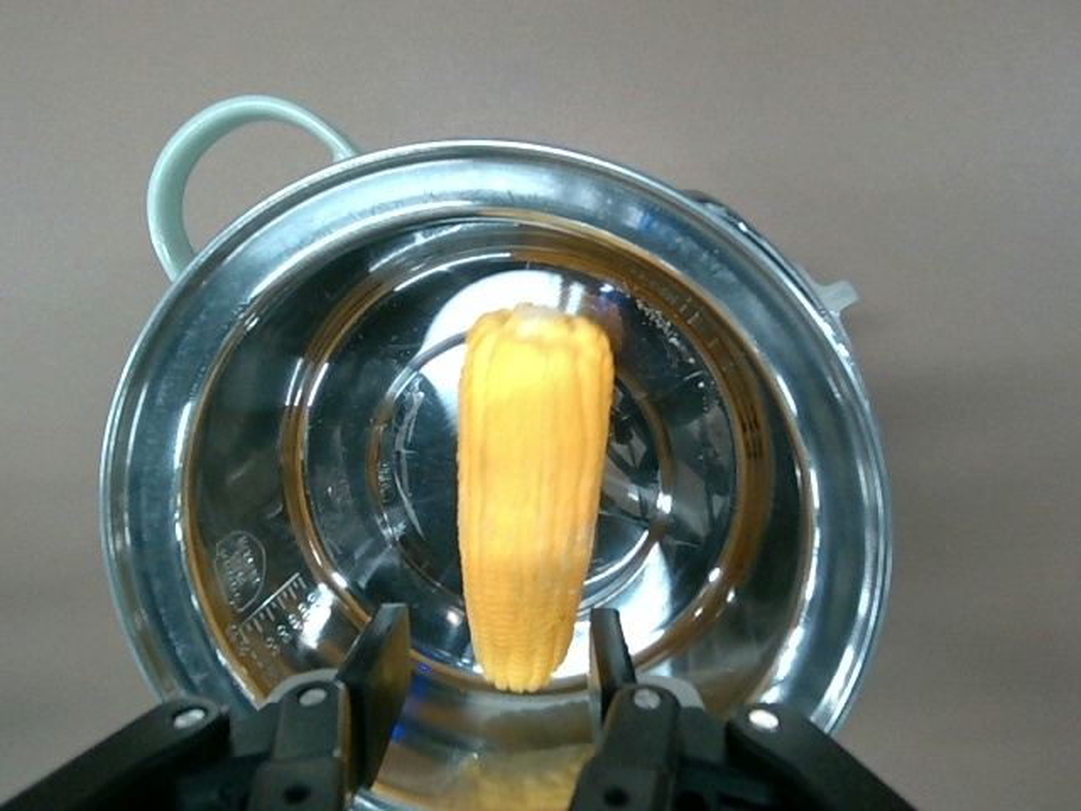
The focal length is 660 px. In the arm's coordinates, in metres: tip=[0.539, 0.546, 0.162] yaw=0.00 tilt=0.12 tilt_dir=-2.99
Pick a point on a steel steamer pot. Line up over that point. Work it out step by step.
Steel steamer pot: pixel (279, 494)
Spot straight below the gripper: (525, 579)
Error right in the image ≈ -0.104 m
Error up in the image ≈ 0.014 m
Image right, in the arm's axes = (cos(yaw), sin(yaw)) = (cos(0.00), sin(0.00)) = (1.000, 0.000)
Image up, in the arm's axes = (-sin(yaw), cos(yaw)) = (0.000, 1.000)
Move = error right · image right + error up · image up = -0.104 · (1.000, 0.000) + 0.014 · (0.000, 1.000) = (-0.104, 0.014) m
Goal = tip + move = (0.539, 0.546) + (-0.104, 0.014) = (0.435, 0.560) m
Distance to move = √((-0.104)² + 0.014²) = 0.105 m
Lined up before moving (within 0.02 m)? 0.105 ≥ 0.02, so no
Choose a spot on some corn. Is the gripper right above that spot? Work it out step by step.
Corn: pixel (534, 396)
Spot straight below the gripper: (525, 579)
Error right in the image ≈ 0.004 m
Error up in the image ≈ 0.059 m
Image right, in the arm's axes = (cos(yaw), sin(yaw)) = (cos(0.00), sin(0.00)) = (1.000, 0.000)
Image up, in the arm's axes = (-sin(yaw), cos(yaw)) = (0.000, 1.000)
Move = error right · image right + error up · image up = 0.004 · (1.000, 0.000) + 0.059 · (0.000, 1.000) = (0.004, 0.059) m
Goal = tip + move = (0.539, 0.546) + (0.004, 0.059) = (0.543, 0.605) m
Distance to move = √(0.004² + 0.059²) = 0.059 m
Lined up (within 0.02 m)? 0.059 ≥ 0.02, so no
